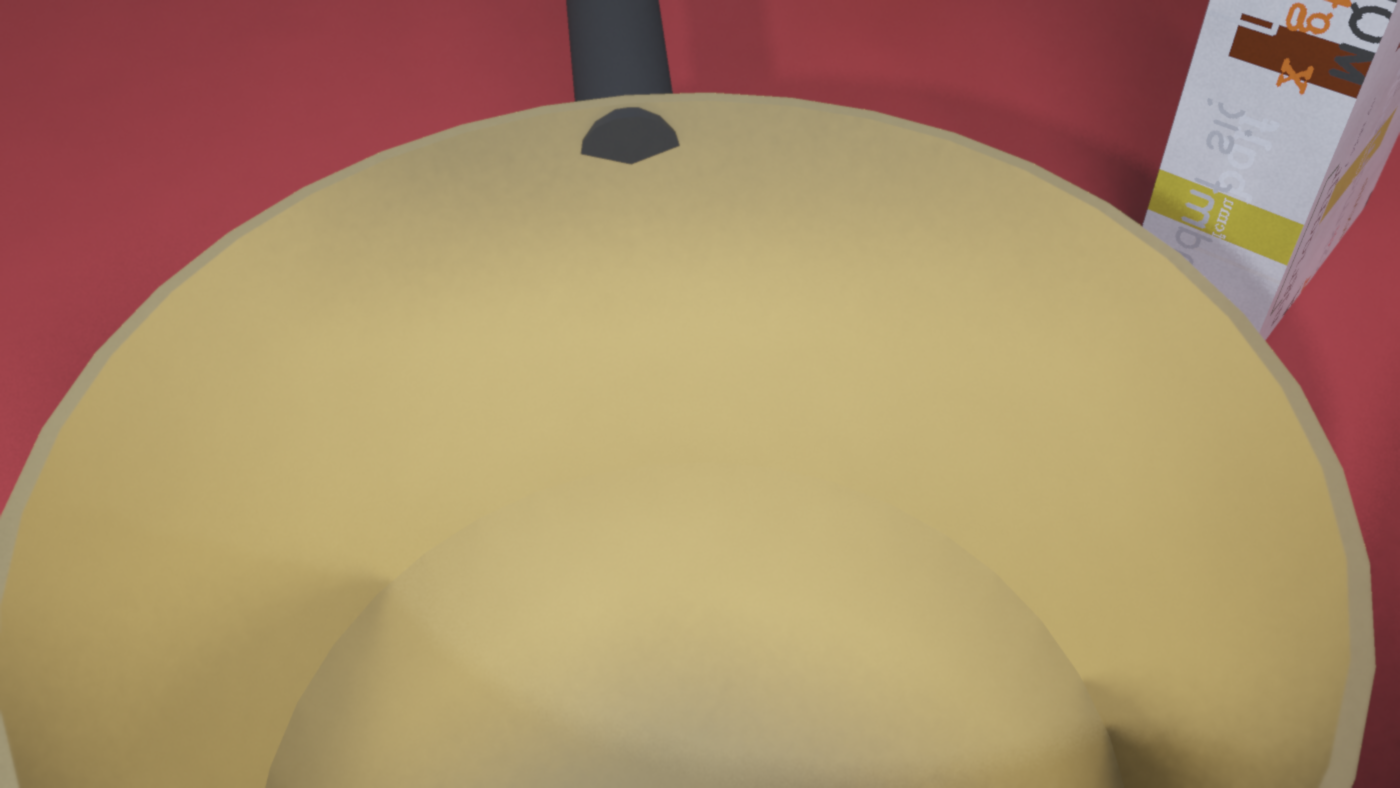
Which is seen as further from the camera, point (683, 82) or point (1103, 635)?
point (683, 82)

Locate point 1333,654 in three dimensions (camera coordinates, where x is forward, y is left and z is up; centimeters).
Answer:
(16.7, -8.6, -3.5)

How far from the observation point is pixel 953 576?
0.305 m

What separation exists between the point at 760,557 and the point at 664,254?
0.268 feet

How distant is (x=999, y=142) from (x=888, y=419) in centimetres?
18.1

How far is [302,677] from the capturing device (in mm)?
284

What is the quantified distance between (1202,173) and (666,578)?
18.0cm

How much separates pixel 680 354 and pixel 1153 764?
0.141 meters

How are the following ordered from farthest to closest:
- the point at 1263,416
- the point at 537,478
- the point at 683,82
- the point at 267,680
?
the point at 683,82
the point at 537,478
the point at 267,680
the point at 1263,416

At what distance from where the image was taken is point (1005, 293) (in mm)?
256

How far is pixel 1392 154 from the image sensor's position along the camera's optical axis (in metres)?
0.432

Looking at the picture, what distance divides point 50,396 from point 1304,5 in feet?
1.161

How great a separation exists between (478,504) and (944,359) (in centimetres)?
12.5

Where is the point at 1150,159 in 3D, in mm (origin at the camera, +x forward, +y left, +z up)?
(433, -159, 83)

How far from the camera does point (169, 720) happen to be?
22.6cm

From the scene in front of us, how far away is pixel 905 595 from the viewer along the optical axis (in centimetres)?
30.2

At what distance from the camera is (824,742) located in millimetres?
275

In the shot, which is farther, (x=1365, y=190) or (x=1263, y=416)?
(x=1365, y=190)

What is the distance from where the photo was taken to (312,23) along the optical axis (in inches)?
20.17

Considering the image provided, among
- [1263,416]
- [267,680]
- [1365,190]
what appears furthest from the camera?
[1365,190]

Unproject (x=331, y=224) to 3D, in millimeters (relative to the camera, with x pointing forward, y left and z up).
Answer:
(243, 73, 33)

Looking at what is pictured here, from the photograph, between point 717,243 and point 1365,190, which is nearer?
point 717,243

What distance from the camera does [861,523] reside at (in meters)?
0.318
